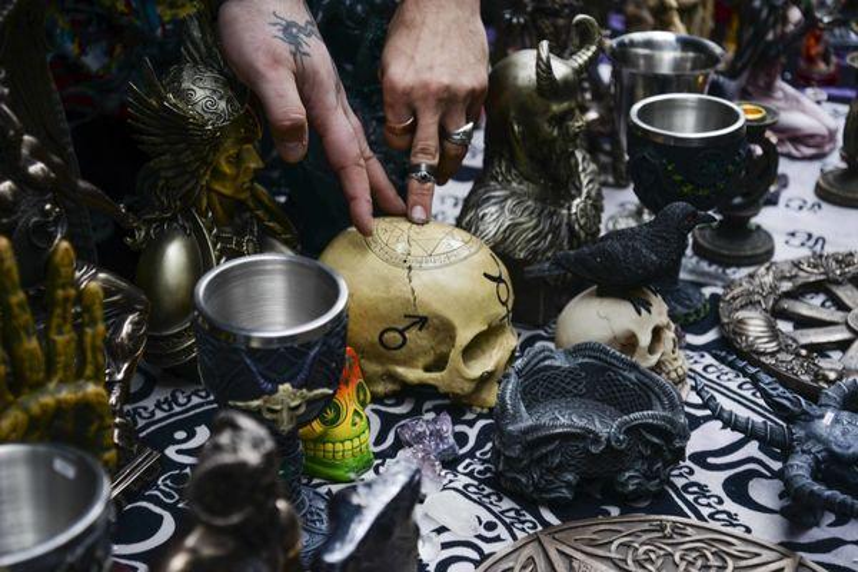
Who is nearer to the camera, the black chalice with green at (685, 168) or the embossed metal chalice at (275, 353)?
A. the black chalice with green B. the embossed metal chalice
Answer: B
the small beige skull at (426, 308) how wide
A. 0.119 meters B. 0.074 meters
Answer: A
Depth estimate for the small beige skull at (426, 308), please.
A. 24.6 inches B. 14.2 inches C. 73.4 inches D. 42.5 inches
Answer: D
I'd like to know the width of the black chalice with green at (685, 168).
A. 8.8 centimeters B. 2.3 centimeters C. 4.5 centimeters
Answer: A
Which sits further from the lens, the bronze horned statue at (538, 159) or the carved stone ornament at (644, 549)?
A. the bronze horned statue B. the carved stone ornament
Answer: A
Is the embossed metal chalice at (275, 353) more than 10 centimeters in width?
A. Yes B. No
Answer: B
